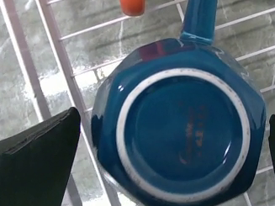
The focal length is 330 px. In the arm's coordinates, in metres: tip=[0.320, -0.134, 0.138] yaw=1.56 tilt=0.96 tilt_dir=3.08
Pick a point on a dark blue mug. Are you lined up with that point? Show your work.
Dark blue mug: at (180, 133)
Going straight down, the gripper lands at: (174, 120)
Gap right in the image ≈ 0.001 m
Gap up in the image ≈ -0.003 m
Image right, in the arm's axes = (cos(yaw), sin(yaw)) = (cos(1.56), sin(1.56)) = (0.011, 1.000)
Image up, in the arm's axes = (-sin(yaw), cos(yaw)) = (-1.000, 0.011)
Move = gap right · image right + gap up · image up = 0.001 · (0.011, 1.000) + (-0.003) · (-1.000, 0.011) = (0.003, 0.001) m
Target = tip + move = (0.320, -0.134) + (0.003, 0.001) = (0.323, -0.133) m
Length of the move = √(0.003² + 0.001²) = 0.003 m
Lined up (within 0.02 m)? 0.003 < 0.02, so yes
